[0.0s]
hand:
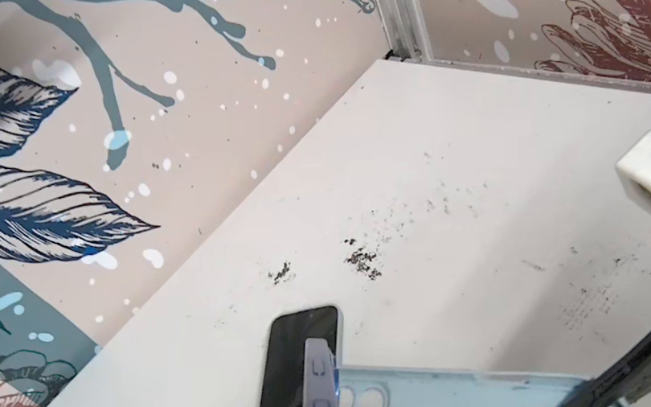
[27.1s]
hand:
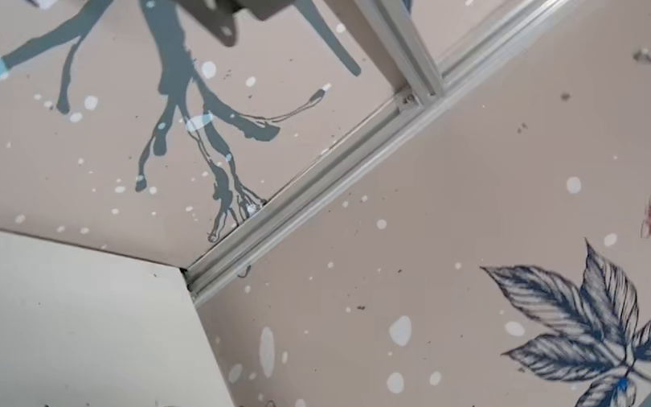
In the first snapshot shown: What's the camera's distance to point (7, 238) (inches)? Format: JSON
{"estimate_in": 21.3}
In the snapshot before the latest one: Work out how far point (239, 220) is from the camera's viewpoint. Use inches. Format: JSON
{"estimate_in": 26.4}
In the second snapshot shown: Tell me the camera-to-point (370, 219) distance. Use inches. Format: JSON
{"estimate_in": 28.7}
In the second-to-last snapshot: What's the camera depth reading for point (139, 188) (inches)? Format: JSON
{"estimate_in": 24.6}
